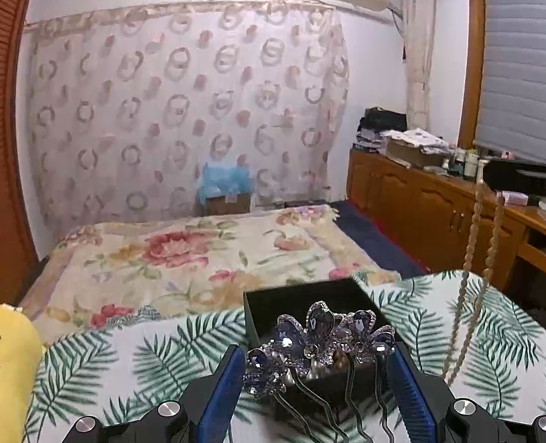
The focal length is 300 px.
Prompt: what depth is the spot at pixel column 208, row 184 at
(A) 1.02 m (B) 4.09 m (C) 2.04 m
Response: C

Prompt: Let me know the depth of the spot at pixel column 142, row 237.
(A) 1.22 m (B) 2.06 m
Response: A

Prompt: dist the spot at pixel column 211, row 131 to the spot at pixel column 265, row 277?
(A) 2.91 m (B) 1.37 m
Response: B

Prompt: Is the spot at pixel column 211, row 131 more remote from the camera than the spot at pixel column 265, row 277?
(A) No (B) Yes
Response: B

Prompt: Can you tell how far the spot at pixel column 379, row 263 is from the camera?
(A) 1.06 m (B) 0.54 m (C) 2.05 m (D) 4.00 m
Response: A

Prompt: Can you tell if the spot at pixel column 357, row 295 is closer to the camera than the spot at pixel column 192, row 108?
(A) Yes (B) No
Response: A

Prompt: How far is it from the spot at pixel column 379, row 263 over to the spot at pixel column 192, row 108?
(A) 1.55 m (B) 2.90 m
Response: A

